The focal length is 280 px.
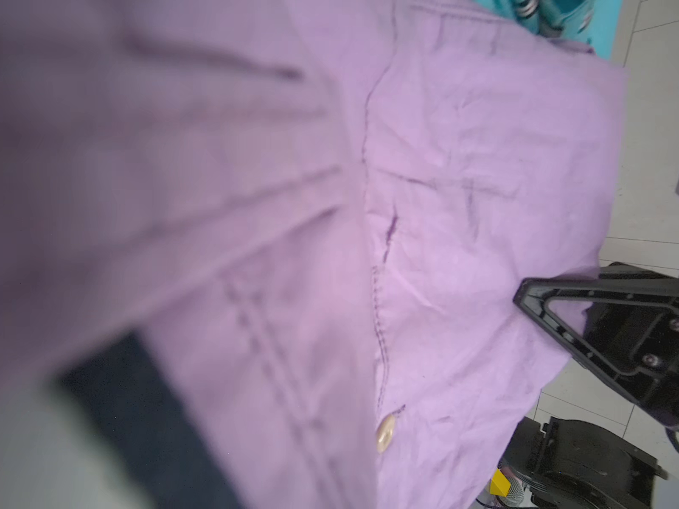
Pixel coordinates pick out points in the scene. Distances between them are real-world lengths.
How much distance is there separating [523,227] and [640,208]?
534 millimetres

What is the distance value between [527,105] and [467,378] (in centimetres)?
14.4

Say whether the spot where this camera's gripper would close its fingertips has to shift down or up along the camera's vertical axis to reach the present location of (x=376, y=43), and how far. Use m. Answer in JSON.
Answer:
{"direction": "up", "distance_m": 0.117}

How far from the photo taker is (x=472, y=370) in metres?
0.180

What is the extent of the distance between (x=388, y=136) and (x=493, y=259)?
0.102 m

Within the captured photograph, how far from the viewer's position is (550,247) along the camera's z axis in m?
0.188

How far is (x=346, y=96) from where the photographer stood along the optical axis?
0.303 feet

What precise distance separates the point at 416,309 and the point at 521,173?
0.093 meters

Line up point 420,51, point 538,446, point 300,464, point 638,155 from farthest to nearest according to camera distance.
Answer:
point 638,155
point 538,446
point 420,51
point 300,464

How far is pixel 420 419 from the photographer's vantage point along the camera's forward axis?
15.9 cm

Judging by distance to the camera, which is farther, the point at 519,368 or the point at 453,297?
the point at 519,368

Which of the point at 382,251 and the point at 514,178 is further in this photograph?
the point at 514,178

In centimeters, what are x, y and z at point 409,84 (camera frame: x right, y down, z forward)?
(2.6, -6.1, 11.3)

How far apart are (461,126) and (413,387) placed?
4.76 inches

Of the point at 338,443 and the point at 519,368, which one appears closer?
the point at 338,443

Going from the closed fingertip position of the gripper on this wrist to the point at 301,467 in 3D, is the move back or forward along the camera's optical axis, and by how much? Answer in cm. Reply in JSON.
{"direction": "back", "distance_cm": 2.7}

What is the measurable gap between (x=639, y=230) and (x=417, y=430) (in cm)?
60.4

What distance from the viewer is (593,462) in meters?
0.340

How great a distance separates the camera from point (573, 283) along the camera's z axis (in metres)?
0.185

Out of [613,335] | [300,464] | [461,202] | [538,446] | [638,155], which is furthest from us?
[638,155]

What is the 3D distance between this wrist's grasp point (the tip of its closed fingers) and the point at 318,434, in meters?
0.025

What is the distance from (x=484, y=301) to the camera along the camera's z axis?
7.09 inches

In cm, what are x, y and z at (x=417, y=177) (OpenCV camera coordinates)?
(3.2, -3.1, 12.6)

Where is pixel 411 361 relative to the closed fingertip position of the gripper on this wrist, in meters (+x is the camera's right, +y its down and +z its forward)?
(0.045, -0.002, 0.050)

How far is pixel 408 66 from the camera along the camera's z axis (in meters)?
0.111

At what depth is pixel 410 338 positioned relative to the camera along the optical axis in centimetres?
14.2

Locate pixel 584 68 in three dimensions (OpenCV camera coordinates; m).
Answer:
(0.132, -0.095, 0.172)
